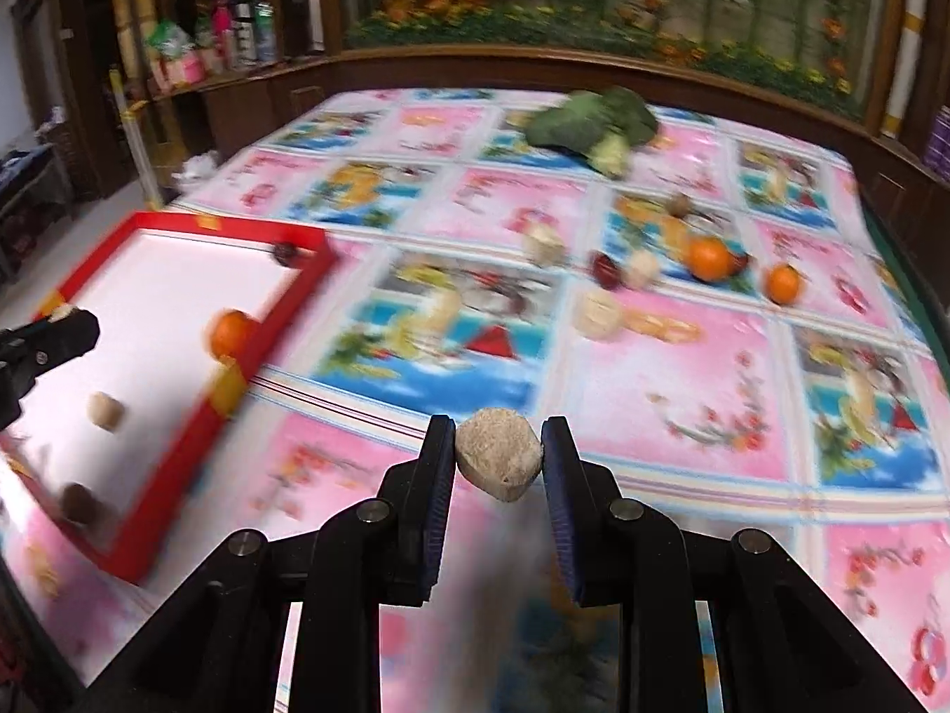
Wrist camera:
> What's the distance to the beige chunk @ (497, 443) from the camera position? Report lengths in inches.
~4.5 in
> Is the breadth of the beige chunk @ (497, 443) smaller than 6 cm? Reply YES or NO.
YES
